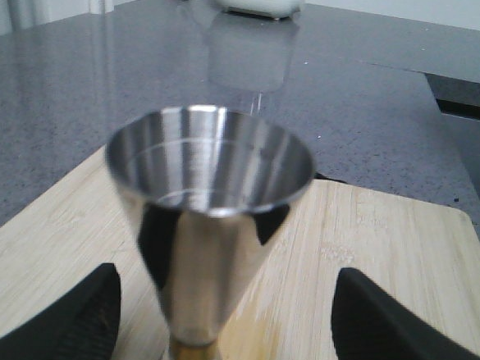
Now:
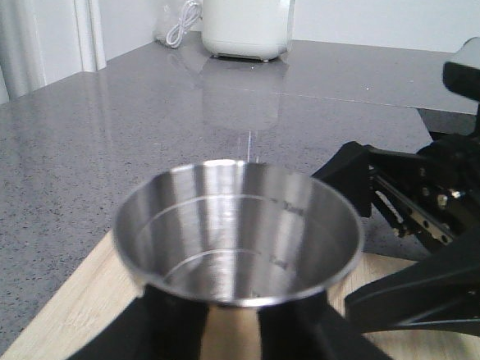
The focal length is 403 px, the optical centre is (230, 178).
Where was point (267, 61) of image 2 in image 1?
[278, 19]
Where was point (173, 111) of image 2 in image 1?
[177, 56]
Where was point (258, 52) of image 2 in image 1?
[271, 8]
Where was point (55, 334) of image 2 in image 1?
[39, 227]
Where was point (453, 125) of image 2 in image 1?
[460, 94]
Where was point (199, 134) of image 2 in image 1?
[201, 78]
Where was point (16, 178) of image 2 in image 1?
[12, 99]
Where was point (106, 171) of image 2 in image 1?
[104, 101]
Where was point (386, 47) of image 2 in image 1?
[402, 17]
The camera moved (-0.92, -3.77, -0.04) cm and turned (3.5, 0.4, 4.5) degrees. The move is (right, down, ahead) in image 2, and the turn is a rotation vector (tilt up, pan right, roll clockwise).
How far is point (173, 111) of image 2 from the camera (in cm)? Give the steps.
Match in image 1: (177, 56)
Lens distortion: small
Corrected for the turn = (177, 56) rotated by (-3.5, -0.4, -4.5) degrees = (167, 87)
Shift in y = 87 - 111 = -24 px
Pixels from centre = 87 - 178 = -91 px
Depth = (focal length · move down - pixels from centre · move ahead) / shift = (403 · (-3.77) - (-91) · (-0.04)) / (-24) = (-1519.31 - 3.64) / (-24) = -1522.95 / (-24) = 63.5 cm
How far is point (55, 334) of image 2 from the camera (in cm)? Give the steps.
Match in image 1: (39, 227)
Lens distortion: small
Corrected for the turn = (39, 227) rotated by (-3.5, -0.4, -4.5) degrees = (39, 268)
Shift in y = 268 - 334 = -66 px
Pixels from centre = 268 - 178 = 90 px
Depth = (focal length · move down - pixels from centre · move ahead) / shift = (403 · (-3.77) - 90 · (-0.04)) / (-66) = (-1519.31 - (-3.6)) / (-66) = -1515.71 / (-66) = 23.0 cm
